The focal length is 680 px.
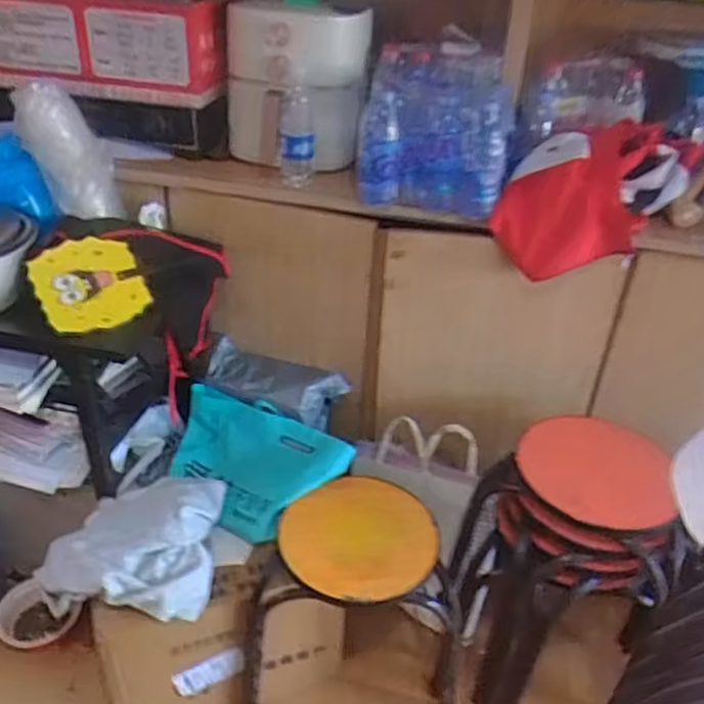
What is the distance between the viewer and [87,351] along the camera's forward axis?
1.090 meters

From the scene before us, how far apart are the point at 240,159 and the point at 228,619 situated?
868mm

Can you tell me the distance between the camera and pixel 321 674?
1413 millimetres

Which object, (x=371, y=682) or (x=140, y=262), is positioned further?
(x=371, y=682)

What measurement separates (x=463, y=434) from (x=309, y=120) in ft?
2.118

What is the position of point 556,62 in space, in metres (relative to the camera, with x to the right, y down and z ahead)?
(0.372, -0.526, 1.231)

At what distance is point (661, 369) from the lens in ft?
4.103

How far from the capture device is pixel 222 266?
1271 mm

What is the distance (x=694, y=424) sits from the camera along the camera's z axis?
127.5 centimetres

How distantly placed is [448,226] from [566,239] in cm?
20.1

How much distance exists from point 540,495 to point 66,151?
987 millimetres

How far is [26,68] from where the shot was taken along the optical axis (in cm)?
138.9

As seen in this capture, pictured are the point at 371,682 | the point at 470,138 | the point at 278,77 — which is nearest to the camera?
the point at 470,138

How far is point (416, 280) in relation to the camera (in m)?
1.194

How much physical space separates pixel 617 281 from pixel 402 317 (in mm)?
390

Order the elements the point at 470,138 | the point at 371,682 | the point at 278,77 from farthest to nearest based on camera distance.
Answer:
the point at 371,682 → the point at 278,77 → the point at 470,138

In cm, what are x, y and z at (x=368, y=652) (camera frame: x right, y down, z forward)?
(3.6, 64.7, 145.7)

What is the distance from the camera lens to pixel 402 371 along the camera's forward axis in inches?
51.33

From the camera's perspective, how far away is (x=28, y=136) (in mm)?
1133

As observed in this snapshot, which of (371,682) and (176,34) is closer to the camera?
(176,34)

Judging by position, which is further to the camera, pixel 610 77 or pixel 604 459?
pixel 610 77

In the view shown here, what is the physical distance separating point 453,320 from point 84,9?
0.888m

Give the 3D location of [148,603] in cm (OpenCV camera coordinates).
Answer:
(-33.0, 40.8, 109.8)
